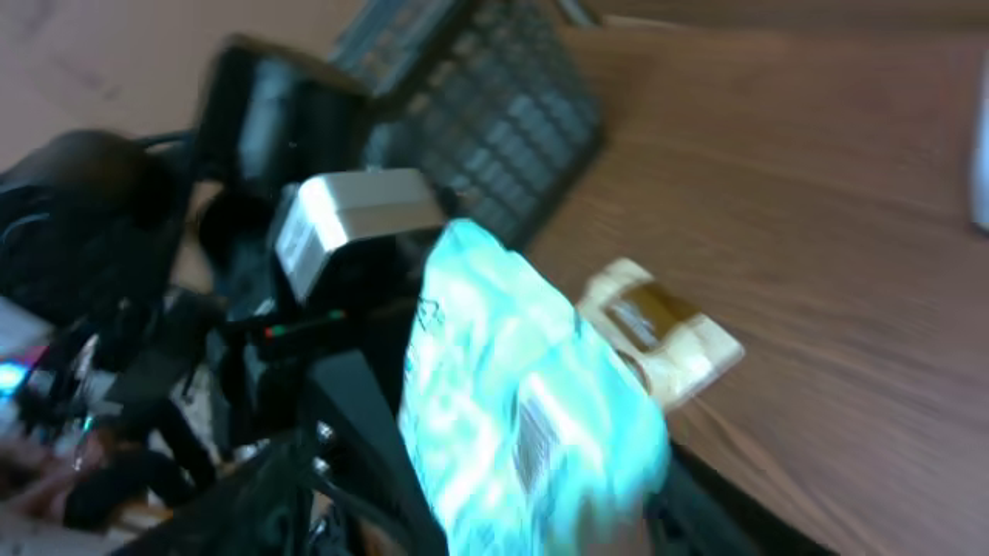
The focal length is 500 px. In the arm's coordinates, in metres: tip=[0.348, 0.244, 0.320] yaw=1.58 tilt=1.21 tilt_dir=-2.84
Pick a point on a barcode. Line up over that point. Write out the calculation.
Barcode: at (538, 440)
Where the gripper would land: (505, 467)
Error right in the image ≈ 0.010 m
Error up in the image ≈ 0.002 m
Image right, in the arm's axes = (cos(yaw), sin(yaw)) = (cos(1.58), sin(1.58)) = (-0.009, 1.000)
Image up, in the arm's axes = (-sin(yaw), cos(yaw)) = (-1.000, -0.009)
Move = error right · image right + error up · image up = 0.010 · (-0.009, 1.000) + 0.002 · (-1.000, -0.009) = (-0.002, 0.010) m
Goal = tip + move = (0.348, 0.244) + (-0.002, 0.010) = (0.346, 0.254) m
Length of the move = √((-0.002)² + 0.010²) = 0.010 m
Lined up to begin with (within 0.02 m)? 0.010 < 0.02, so yes
